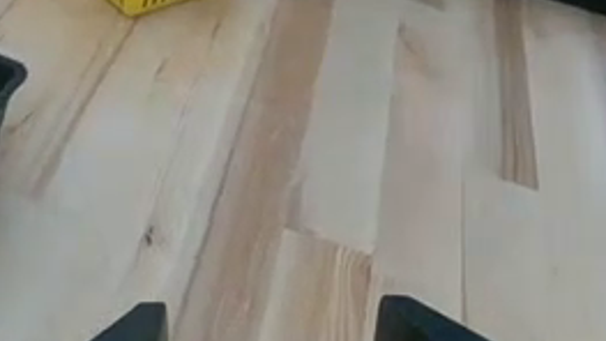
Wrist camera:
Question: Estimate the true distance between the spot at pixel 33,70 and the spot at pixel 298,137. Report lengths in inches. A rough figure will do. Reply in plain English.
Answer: Close to 6 in.

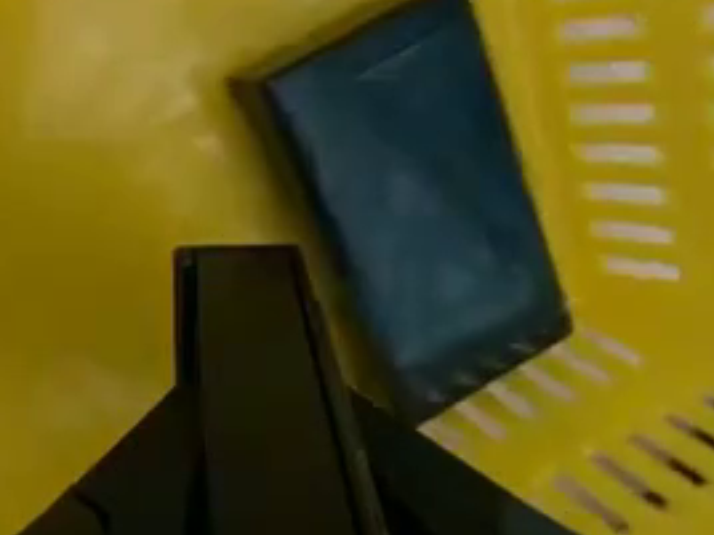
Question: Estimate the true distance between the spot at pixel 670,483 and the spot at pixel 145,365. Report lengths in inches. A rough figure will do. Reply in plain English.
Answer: Close to 3 in.

